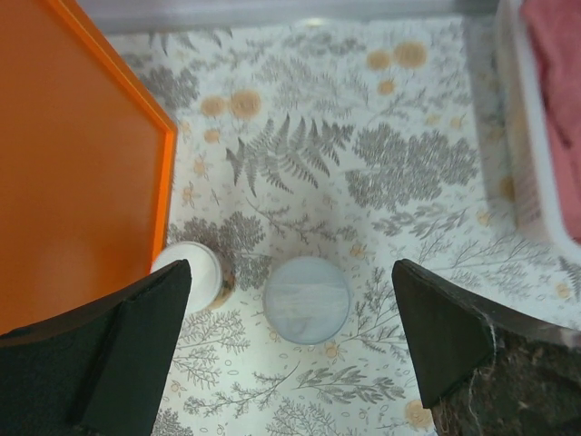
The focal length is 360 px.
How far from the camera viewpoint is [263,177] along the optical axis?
416 mm

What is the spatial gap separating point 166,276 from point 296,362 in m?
0.28

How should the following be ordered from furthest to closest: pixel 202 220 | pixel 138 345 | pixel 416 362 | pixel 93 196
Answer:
pixel 202 220, pixel 93 196, pixel 416 362, pixel 138 345

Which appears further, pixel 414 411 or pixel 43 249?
pixel 414 411

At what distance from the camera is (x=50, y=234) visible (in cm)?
24.6

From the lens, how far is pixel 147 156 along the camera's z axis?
0.38 metres

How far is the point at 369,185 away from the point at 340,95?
0.391 feet

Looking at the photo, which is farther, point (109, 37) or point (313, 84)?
point (109, 37)

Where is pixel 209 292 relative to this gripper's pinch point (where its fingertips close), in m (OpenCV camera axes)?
(-0.075, 0.044, 0.169)

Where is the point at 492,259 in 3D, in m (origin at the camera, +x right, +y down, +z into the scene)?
(0.215, 0.040, 0.381)

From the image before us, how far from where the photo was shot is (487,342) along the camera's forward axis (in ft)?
0.25

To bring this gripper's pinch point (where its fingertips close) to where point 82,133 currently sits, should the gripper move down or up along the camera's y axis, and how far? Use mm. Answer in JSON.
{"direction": "up", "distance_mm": 88}

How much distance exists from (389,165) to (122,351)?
369 mm

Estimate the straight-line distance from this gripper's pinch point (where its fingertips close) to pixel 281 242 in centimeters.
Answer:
25.0

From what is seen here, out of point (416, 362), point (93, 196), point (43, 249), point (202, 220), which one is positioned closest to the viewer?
point (416, 362)

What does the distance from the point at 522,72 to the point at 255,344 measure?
367 millimetres

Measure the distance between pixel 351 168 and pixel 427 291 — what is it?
1.029 ft

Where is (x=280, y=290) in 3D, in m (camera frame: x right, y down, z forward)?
(-0.012, 0.058, 0.304)

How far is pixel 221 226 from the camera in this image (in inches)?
16.02

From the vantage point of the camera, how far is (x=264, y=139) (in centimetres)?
42.7

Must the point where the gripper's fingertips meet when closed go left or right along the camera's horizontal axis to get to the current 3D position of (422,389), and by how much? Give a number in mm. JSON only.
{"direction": "right", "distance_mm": 44}

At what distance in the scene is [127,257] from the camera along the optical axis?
0.35 metres

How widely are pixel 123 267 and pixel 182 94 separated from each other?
0.759 feet

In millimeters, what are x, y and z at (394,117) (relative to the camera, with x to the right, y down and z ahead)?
(120, -125, 423)

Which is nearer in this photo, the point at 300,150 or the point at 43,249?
the point at 43,249

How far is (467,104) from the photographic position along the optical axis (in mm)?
421

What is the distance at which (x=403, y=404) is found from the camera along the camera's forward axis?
35.6cm
